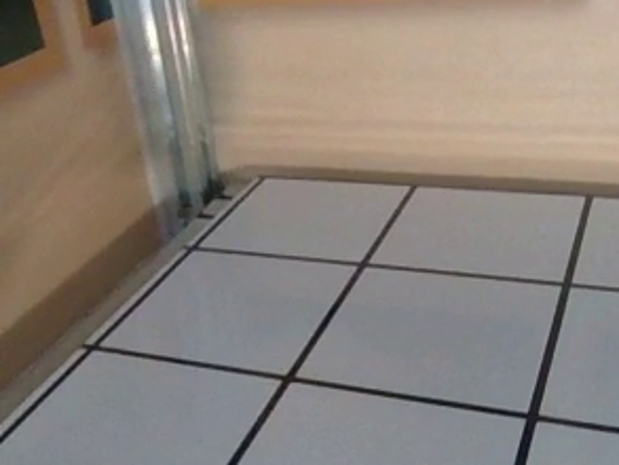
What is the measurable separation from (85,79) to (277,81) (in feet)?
0.395

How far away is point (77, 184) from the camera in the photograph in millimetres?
499

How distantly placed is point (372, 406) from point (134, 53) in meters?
0.305

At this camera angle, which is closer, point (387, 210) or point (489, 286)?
point (489, 286)

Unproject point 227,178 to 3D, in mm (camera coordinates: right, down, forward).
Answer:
(-57, -36, 586)

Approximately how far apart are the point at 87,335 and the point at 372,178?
0.711 ft

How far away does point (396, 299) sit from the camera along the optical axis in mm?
397

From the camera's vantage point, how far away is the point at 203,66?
22.00 inches

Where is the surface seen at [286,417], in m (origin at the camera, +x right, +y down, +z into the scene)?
(-0.009, 0.073, 0.324)

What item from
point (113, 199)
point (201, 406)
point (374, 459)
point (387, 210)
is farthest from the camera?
point (113, 199)

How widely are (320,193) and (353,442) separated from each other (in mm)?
233

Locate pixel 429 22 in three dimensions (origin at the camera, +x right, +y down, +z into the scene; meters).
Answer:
(0.068, -0.119, 0.496)

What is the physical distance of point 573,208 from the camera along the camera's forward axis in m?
0.463

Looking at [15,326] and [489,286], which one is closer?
[489,286]

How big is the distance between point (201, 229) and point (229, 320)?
10.5 centimetres

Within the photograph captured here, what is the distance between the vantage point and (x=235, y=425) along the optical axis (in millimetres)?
322

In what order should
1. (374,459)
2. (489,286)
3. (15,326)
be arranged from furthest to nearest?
1. (15,326)
2. (489,286)
3. (374,459)

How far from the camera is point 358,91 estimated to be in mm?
528

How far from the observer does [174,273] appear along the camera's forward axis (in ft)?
1.450

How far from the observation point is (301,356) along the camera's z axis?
362 millimetres

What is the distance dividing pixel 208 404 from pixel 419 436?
88mm

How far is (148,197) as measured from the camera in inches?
22.44

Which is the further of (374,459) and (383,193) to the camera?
(383,193)
